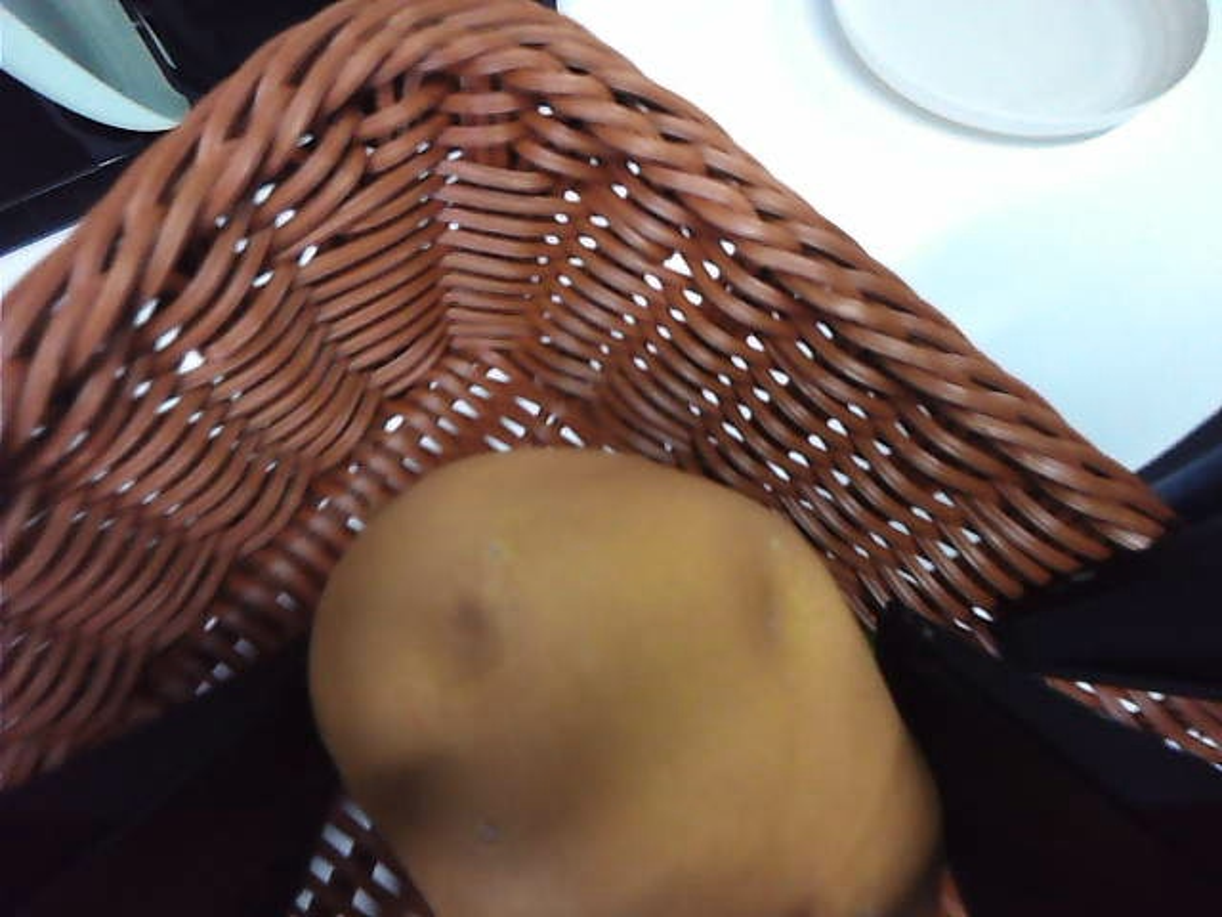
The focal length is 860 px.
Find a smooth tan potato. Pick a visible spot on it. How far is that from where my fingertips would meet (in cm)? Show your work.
Where the fingertips would meet: at (625, 635), depth ≈ 13.3 cm
Smooth tan potato: at (619, 696), depth ≈ 8.0 cm
Ahead = object depth - fingertip depth = 8.0 - 13.3 = -5.3 cm
Right of the fingertips ≈ 0.0 cm
Down from the fingertips ≈ -0.5 cm
Total distance = √(ahead² + right² + down²) = √((-5.3)² + 0.0² + (-0.5)²) = 5.3 cm
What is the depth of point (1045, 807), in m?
0.092
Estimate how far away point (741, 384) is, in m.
0.243
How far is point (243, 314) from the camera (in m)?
0.220
